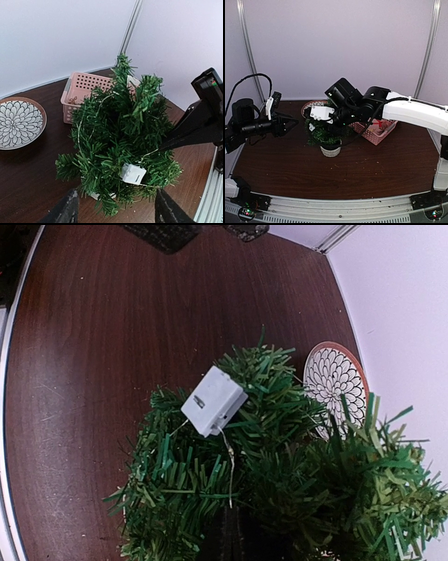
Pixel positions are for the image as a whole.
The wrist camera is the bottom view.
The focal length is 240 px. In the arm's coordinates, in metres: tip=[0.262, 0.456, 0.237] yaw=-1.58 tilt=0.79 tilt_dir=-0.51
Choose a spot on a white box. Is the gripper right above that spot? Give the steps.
White box: pixel (213, 399)
Spot straight below the gripper: (219, 512)
Offset right in the image ~ -0.006 m
Offset up in the image ~ 0.052 m
Image right, in the arm's axes = (cos(yaw), sin(yaw)) = (cos(-1.58), sin(-1.58)) = (-0.009, -1.000)
Image up, in the arm's axes = (-sin(yaw), cos(yaw)) = (1.000, -0.009)
Move = offset right * image right + offset up * image up = -0.006 * (-0.009, -1.000) + 0.052 * (1.000, -0.009) = (0.052, 0.006) m
Target = tip + move = (0.262, 0.456) + (0.052, 0.006) = (0.314, 0.462) m
Length of the move = sqrt(0.052**2 + 0.006**2) = 0.052 m
Lined up (within 0.02 m)? 0.052 >= 0.02, so no
